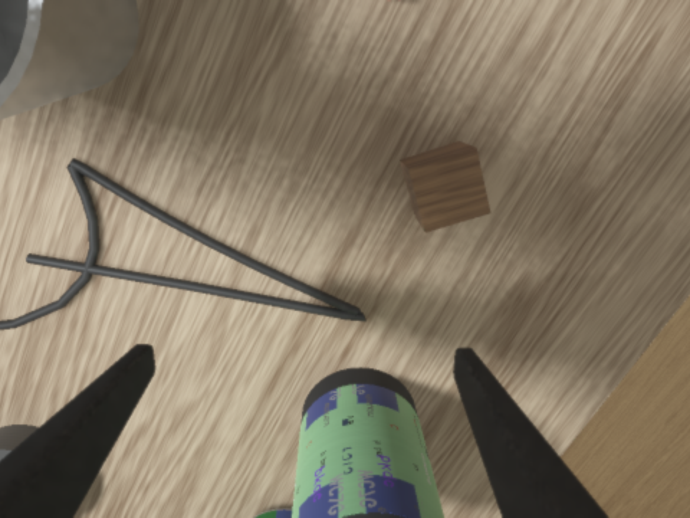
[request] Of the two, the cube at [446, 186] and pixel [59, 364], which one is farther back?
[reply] pixel [59, 364]
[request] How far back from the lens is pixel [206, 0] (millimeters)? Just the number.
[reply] 191
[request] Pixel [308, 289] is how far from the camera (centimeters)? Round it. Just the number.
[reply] 23
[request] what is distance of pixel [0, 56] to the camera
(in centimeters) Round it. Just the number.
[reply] 18
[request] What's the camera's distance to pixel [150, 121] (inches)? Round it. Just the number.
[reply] 8
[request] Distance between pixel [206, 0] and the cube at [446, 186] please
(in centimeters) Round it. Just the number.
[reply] 12
